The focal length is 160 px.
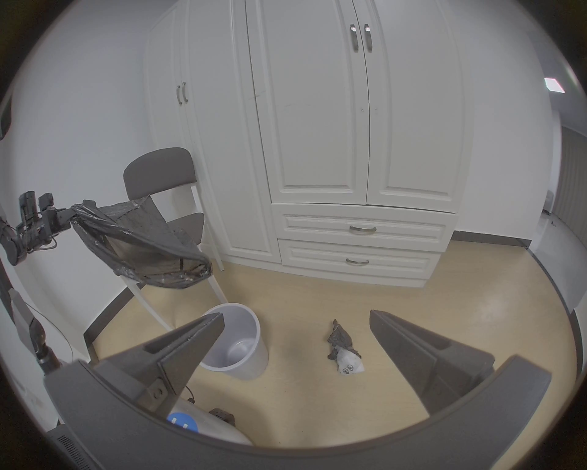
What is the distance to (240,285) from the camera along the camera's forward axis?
0.888 metres

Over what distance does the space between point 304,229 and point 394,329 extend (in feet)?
2.139

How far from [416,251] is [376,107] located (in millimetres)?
592

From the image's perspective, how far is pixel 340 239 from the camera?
680mm

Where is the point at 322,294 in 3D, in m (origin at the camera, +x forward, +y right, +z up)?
(0.783, 0.149, -0.302)

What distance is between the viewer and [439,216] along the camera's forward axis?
0.478 metres

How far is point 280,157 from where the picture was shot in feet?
1.906

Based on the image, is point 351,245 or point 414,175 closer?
point 414,175

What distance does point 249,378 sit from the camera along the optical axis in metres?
0.440

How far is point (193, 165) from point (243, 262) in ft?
2.151

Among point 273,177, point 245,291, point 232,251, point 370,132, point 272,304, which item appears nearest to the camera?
point 370,132

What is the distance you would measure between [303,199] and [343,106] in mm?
377

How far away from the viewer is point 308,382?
43.8cm

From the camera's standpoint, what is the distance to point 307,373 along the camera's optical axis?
468 millimetres

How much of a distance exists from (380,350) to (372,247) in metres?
0.432

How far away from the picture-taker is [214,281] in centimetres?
60.4

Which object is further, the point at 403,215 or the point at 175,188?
the point at 175,188

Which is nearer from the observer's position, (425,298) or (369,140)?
(369,140)

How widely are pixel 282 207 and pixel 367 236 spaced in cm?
38.1

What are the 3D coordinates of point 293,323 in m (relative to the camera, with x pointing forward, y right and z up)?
(0.657, -0.002, -0.395)

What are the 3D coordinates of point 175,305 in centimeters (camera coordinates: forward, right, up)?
(75.9, -70.4, -41.2)

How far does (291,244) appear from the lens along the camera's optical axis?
79.2 cm

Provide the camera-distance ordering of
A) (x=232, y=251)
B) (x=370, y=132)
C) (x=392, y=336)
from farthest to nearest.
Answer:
(x=232, y=251) > (x=370, y=132) > (x=392, y=336)
